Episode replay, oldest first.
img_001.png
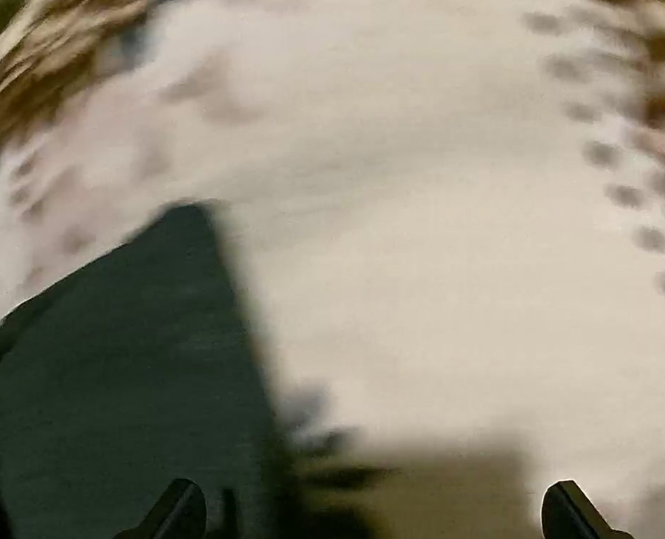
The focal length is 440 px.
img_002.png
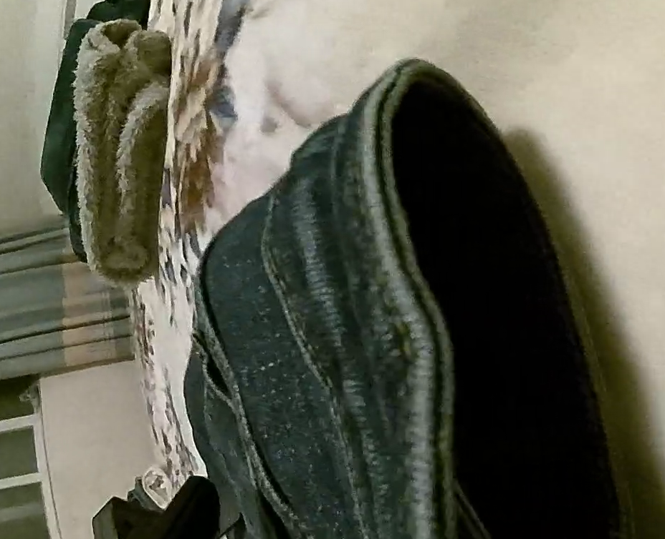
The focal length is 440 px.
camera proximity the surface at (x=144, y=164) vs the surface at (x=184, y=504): The surface at (x=184, y=504)
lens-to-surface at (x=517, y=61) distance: 83 millimetres
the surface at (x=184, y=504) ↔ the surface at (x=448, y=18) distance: 133 millimetres
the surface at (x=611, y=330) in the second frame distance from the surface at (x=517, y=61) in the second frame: 60 millimetres
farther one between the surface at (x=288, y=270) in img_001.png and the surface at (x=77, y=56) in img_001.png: The surface at (x=77, y=56) in img_001.png
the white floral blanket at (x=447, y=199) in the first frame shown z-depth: 154 millimetres
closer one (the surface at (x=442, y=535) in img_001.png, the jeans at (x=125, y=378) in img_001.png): The surface at (x=442, y=535) in img_001.png
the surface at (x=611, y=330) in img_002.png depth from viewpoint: 75 millimetres
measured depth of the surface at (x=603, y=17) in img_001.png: 142 millimetres
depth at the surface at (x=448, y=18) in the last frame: 92 millimetres
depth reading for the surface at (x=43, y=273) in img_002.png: 1964 millimetres
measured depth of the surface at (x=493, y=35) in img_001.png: 151 millimetres
